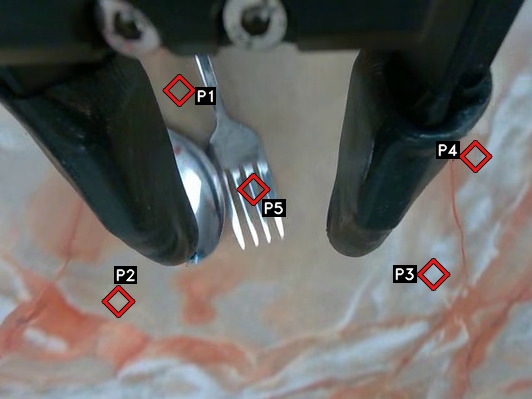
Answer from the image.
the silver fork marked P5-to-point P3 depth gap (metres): 0.051
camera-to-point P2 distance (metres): 0.171
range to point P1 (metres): 0.123
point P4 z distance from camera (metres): 0.162
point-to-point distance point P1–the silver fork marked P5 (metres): 0.052
